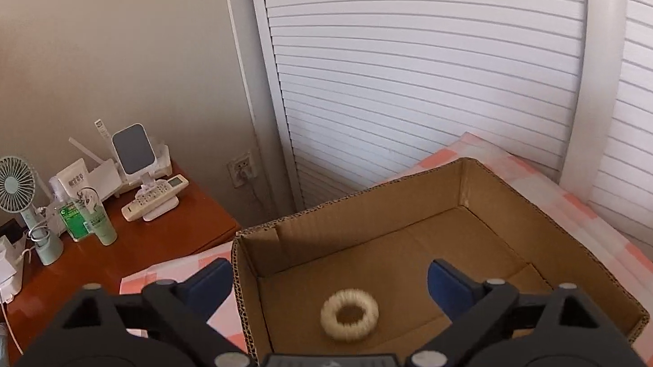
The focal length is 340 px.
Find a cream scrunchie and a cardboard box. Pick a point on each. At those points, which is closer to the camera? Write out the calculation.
Cream scrunchie: pixel (350, 333), depth: about 24.7 cm
Cardboard box: pixel (375, 241), depth: about 33.8 cm
Depths: 24.7 < 33.8
Closer to the camera: cream scrunchie
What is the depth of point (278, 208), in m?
1.115
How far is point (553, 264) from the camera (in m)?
0.239
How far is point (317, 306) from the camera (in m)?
0.281
